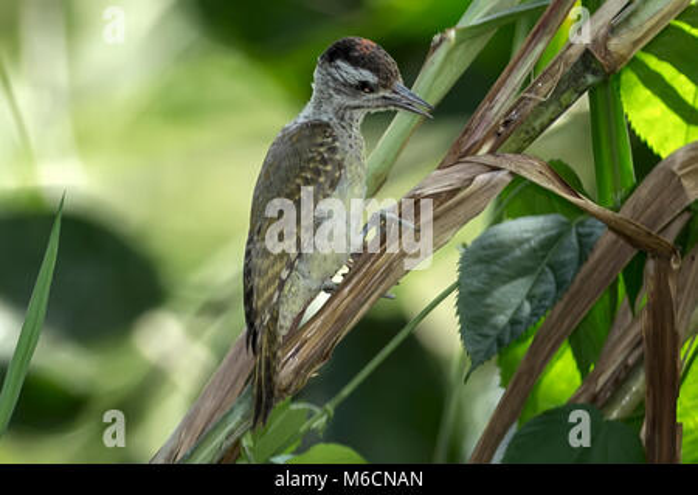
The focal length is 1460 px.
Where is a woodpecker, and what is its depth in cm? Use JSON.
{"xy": [328, 177], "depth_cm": 58.6}
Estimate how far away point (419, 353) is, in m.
0.716
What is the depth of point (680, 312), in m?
0.438
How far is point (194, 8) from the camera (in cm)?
72.6
